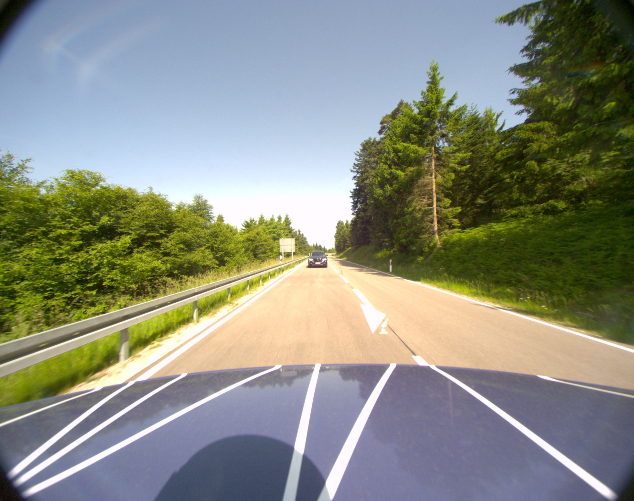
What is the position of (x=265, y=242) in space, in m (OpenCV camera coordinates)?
(-8.08, -1.55, 33.87)

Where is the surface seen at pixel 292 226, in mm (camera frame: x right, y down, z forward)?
(-7541, -7592, 64369)

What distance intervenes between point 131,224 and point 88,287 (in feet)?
12.1

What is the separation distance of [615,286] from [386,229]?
18.5m

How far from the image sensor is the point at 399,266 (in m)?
21.2

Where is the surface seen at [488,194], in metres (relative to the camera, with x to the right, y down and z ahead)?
(17.43, -5.95, 22.82)

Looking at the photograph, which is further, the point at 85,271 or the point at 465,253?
the point at 465,253

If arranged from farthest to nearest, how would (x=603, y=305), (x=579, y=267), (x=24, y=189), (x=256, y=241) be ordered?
(x=256, y=241) → (x=24, y=189) → (x=579, y=267) → (x=603, y=305)

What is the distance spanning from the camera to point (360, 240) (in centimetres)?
5372

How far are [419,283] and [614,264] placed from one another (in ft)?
22.9

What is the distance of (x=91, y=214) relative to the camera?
11.3m

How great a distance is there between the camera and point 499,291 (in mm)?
9226

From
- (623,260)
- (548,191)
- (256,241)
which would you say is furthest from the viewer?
(256,241)

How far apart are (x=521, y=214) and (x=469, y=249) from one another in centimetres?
502

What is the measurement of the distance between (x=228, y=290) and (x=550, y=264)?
1204cm

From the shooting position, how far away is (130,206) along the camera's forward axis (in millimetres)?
12039

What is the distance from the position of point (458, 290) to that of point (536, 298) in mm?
2495

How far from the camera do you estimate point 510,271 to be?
31.2 feet

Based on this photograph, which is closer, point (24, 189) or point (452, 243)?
point (24, 189)

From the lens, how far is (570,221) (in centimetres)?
1222

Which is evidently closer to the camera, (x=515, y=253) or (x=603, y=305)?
(x=603, y=305)

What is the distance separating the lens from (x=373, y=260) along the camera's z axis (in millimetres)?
31375

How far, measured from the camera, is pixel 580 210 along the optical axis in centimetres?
1277
